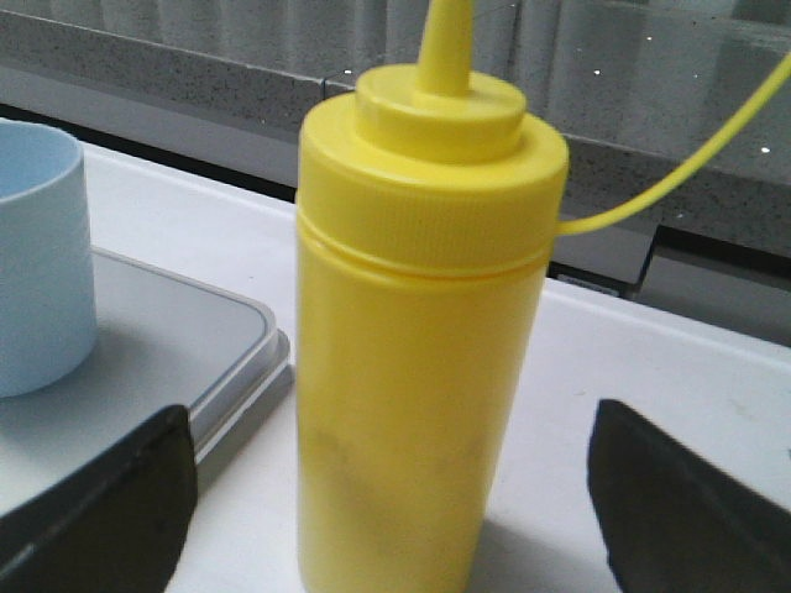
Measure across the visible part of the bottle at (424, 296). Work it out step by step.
True span ≈ 5.5 cm
Opposite edges: (298, 296), (538, 296)
Span in the image = 538 − 298 = 240 px
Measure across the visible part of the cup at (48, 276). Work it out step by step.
True span ≈ 9.7 cm
Opposite edges: (48, 127), (48, 384)
Span in the image = 384 − 127 = 257 px
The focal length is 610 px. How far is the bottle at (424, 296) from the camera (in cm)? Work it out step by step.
Distance from the camera = focal length × true span ÷ span in the image = 610 × 5.5 ÷ 240 = 14.0 cm
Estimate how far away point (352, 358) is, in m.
0.136
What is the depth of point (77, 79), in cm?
49.7
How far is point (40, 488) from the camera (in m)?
0.198
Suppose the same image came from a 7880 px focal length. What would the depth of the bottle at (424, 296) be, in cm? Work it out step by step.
Distance from the camera = focal length × true span ÷ span in the image = 7880 × 5.5 ÷ 240 = 180.6 cm
